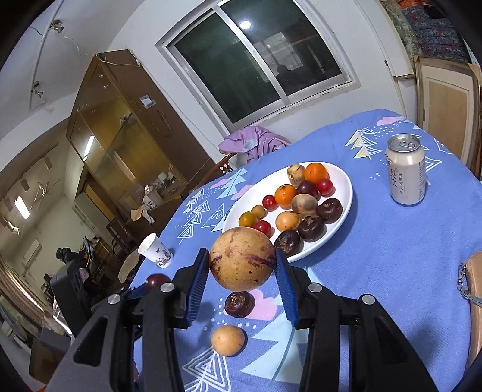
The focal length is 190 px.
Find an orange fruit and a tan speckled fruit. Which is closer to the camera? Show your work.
Orange fruit: at (315, 170), depth ≈ 32.4 cm
Tan speckled fruit: at (241, 256), depth ≈ 10.7 cm
Comparison: 10.7 < 32.4
Closer to the camera: tan speckled fruit
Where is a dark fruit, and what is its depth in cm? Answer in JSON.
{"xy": [330, 210], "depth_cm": 25.2}
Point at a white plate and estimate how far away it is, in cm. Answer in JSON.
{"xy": [268, 185], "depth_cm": 43.0}
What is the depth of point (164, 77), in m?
1.185
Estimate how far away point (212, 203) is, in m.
0.599
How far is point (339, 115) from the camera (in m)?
1.083
